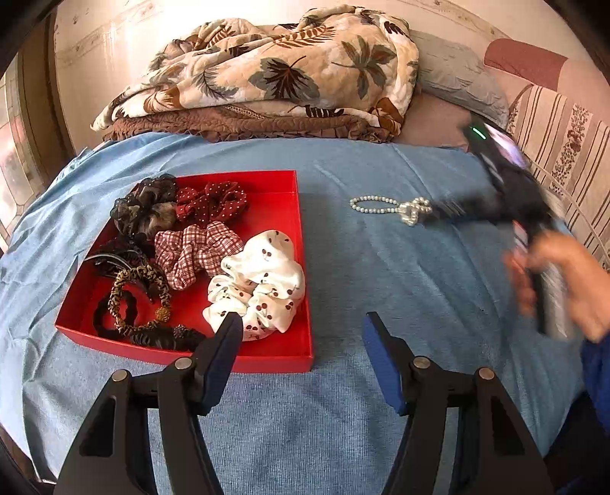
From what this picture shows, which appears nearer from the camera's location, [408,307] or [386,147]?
[408,307]

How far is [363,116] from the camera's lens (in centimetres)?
46.8

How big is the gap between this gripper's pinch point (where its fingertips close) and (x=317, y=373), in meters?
0.062

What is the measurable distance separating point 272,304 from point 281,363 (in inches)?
1.52

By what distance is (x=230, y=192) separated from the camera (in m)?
0.271

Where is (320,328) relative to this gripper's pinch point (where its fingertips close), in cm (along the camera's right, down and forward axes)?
(1.4, 2.6, 5.7)

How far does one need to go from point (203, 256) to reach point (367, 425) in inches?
7.38

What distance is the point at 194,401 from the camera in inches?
2.17

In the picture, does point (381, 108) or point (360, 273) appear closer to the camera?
point (360, 273)

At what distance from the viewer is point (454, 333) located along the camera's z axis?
183mm

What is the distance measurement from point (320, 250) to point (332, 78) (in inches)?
15.44

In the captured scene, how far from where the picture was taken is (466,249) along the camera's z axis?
0.845ft

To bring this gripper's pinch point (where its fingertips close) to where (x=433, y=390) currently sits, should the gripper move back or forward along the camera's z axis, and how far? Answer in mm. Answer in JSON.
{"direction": "back", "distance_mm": 74}

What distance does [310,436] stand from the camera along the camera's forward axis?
0.124m

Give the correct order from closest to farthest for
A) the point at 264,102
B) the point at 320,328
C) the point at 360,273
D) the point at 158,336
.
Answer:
the point at 158,336
the point at 320,328
the point at 360,273
the point at 264,102

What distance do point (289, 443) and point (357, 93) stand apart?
23.34 inches

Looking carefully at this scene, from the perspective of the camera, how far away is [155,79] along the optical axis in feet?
1.300

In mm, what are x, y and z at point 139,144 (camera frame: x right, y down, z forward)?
(-412, -278, 434)

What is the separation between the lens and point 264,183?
302 mm

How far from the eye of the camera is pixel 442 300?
0.679ft

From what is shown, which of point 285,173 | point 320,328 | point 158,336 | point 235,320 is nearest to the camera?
point 235,320

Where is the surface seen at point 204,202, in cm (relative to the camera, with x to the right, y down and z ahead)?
(-10.5, -5.5, 22.7)

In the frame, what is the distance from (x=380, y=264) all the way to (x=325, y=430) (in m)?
0.170

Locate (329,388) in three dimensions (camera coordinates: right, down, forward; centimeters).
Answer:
(1.9, 9.7, 15.0)

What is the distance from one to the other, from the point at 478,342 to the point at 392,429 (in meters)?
0.127

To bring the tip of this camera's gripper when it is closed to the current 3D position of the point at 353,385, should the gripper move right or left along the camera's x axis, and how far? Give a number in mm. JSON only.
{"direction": "right", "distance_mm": 38}

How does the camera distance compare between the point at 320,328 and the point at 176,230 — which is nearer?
the point at 320,328
